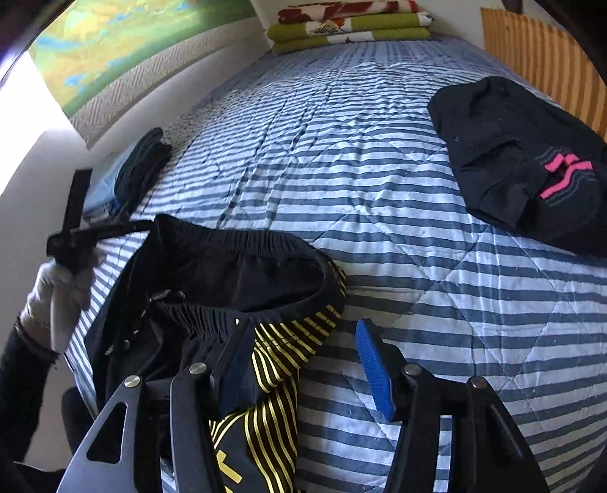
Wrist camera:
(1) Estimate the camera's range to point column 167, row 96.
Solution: 26.8 inches
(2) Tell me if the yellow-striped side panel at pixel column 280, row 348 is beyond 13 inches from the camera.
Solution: no
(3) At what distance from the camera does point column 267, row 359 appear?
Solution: 5.7 inches
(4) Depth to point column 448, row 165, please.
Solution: 8.4 inches
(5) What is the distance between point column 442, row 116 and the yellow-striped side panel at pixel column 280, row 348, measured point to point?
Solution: 13.2 inches
